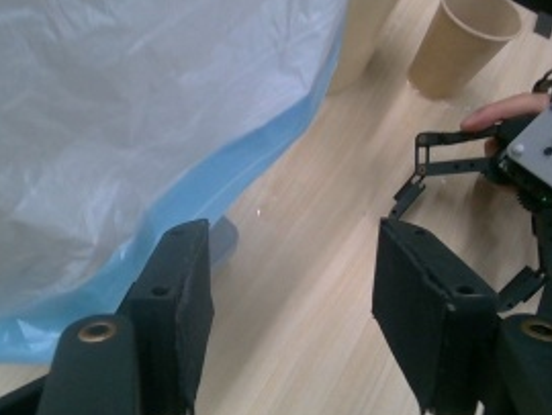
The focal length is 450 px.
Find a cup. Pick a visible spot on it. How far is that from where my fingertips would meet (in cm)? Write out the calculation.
Where the fingertips would meet: at (289, 256), depth ≈ 11.4 cm
Cup: at (487, 15), depth ≈ 39.9 cm
Forward = object depth − fingertip depth = 39.9 − 11.4 = 28.5 cm
Right of the fingertips ≈ 20.4 cm
Down from the fingertips ≈ -20.0 cm
Total distance = √(forward² + right² + down²) = √(28.5² + 20.4² + (-20.0)²) = 40.4 cm
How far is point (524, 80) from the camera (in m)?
0.472
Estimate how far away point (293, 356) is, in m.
0.288
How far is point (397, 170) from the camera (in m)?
0.375
